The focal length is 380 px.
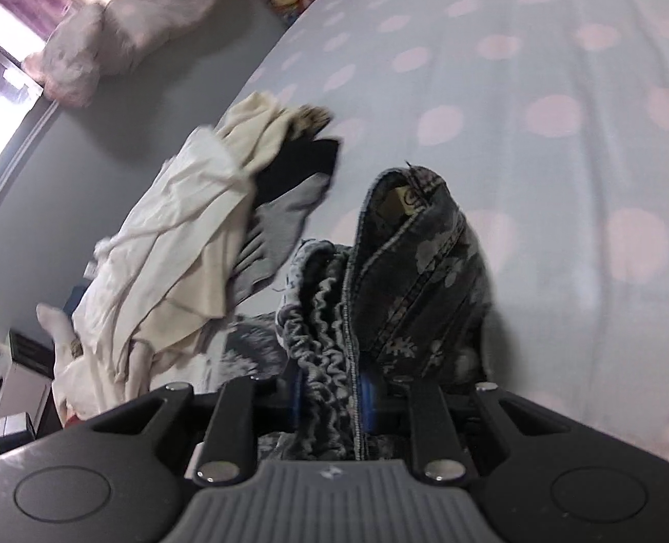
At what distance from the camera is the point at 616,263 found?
0.830ft

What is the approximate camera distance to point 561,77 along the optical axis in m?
0.365

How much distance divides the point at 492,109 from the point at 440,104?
79 millimetres

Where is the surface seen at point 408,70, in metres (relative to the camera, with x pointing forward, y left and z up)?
(0.547, -0.116, 0.315)

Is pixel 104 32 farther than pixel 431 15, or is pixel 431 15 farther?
pixel 104 32

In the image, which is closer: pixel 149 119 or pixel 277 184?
pixel 277 184

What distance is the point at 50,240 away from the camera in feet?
3.819

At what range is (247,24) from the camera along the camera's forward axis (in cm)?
159.1

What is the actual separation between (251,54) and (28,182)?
1167 mm

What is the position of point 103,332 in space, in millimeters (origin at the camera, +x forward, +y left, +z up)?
(462, 315, -82)

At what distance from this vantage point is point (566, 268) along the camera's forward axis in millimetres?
280

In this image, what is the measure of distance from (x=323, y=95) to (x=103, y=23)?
0.979 m

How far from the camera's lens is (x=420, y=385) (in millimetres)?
94

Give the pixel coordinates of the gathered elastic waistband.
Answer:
(318, 313)

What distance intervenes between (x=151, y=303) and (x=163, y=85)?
131.0 cm

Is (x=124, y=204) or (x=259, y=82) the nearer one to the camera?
(x=259, y=82)

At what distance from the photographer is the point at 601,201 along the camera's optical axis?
0.282 m

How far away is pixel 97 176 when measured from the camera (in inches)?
49.70
